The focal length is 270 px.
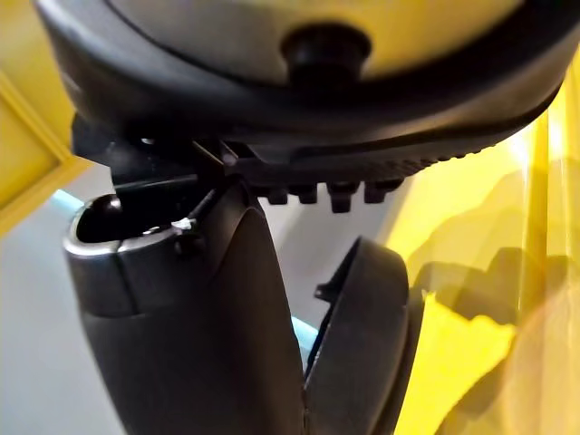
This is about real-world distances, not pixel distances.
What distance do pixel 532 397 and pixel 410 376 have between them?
1.51 inches

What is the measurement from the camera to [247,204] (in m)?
0.07

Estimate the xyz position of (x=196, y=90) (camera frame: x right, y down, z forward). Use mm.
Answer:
(-20, -27, 57)

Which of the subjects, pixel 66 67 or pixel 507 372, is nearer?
pixel 66 67

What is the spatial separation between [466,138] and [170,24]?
0.07 metres

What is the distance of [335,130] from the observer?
0.06 m

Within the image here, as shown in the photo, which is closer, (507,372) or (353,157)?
(353,157)

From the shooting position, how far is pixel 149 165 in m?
0.06

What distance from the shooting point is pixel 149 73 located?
0.181ft

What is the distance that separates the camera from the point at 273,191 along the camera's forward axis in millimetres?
86

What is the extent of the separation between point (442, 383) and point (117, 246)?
0.370 ft

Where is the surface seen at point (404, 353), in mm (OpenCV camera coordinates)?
(41, 50, 103)

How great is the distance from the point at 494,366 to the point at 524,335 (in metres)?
0.02

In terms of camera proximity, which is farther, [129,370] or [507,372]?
[507,372]

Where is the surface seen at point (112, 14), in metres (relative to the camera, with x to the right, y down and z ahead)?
(-0.035, -0.040, 0.052)

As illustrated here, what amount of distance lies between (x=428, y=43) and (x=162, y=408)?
0.09 metres

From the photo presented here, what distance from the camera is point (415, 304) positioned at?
0.12 metres

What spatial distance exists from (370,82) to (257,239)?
0.04 metres

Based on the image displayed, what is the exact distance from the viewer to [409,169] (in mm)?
77

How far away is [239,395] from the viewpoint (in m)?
0.06

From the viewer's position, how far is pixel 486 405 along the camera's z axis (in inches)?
3.65
